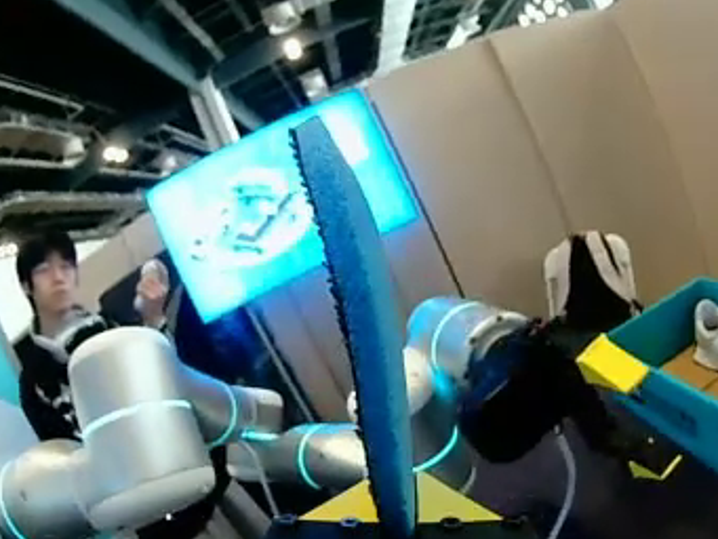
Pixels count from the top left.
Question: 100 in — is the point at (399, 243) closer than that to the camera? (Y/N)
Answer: Y.

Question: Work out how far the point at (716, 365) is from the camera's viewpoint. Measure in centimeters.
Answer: About 62.0 cm from the camera.

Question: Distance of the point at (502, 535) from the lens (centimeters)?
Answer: 7.6 cm from the camera.

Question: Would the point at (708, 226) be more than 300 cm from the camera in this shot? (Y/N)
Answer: N.

